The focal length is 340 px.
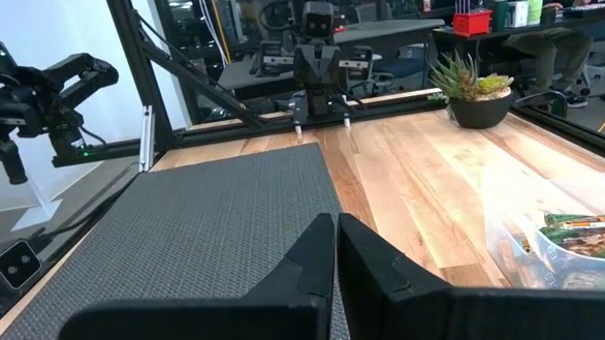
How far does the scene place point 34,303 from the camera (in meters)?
0.354

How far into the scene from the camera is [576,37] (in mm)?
2698

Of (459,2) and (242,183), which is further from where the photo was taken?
(459,2)

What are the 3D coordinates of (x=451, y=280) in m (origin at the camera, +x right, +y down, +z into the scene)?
(0.136, 0.101, 0.301)

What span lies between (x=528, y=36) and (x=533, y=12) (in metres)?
0.647

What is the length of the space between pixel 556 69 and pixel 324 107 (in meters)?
3.233

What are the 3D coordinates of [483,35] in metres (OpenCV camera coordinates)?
(1.209, -0.896, 2.185)

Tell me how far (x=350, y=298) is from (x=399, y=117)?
0.703m

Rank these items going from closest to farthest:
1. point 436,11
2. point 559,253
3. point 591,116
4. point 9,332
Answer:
point 559,253 → point 9,332 → point 591,116 → point 436,11

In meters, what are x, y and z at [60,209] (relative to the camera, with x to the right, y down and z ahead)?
(-2.183, 0.354, 2.943)

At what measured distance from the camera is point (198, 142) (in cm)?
78.0

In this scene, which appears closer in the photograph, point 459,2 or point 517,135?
point 517,135

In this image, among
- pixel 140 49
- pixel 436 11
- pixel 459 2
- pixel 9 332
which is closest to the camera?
pixel 9 332

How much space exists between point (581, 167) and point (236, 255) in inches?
18.12

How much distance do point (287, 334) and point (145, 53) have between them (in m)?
0.784

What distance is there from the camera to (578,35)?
8.802ft

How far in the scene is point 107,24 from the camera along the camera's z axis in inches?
131.73

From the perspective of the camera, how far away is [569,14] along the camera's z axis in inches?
87.44

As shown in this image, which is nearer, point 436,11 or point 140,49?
point 140,49

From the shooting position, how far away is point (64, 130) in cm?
77.5

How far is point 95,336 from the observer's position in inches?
1.34

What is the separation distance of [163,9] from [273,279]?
408.5cm

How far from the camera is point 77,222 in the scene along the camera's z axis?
500 millimetres
